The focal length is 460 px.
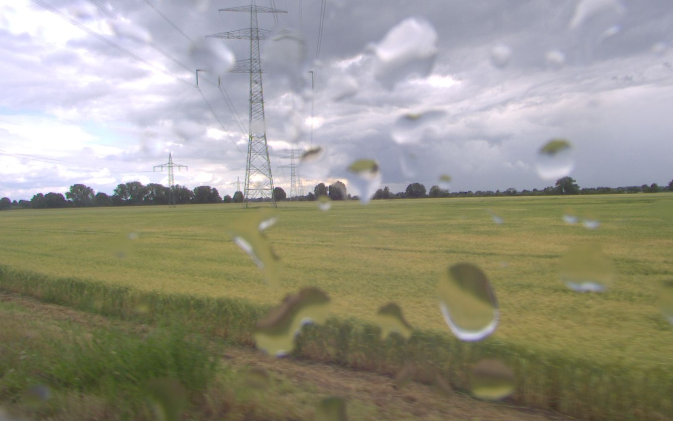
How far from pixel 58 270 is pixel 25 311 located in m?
5.26

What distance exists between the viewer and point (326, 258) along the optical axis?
17.2 metres

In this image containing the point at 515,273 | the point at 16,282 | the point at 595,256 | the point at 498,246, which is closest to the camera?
the point at 515,273

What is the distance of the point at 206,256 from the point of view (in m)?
19.0

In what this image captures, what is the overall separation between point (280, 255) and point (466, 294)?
10.2 metres

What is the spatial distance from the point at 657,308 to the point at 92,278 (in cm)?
1275

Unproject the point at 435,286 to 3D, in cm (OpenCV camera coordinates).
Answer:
(240, 176, 1079)

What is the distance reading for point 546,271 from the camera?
12972mm

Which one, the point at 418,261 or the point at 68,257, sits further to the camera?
the point at 68,257

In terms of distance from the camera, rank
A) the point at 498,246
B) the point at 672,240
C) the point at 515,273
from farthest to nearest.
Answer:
the point at 672,240
the point at 498,246
the point at 515,273

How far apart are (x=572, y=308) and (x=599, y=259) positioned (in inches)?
353

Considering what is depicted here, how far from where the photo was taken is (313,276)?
42.7 ft

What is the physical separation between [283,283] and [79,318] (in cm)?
445

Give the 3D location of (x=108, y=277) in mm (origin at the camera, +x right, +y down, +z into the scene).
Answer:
(-6106, 1753, 12734)

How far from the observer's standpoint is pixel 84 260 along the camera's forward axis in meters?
17.9

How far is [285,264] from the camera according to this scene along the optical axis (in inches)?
606

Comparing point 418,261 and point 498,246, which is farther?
point 498,246

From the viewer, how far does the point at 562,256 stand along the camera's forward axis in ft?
54.2

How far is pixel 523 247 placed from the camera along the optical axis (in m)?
20.0

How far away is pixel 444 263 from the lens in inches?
603

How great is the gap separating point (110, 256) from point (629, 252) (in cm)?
2100

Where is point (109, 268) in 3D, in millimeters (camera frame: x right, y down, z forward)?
(-7300, 1791, 15314)
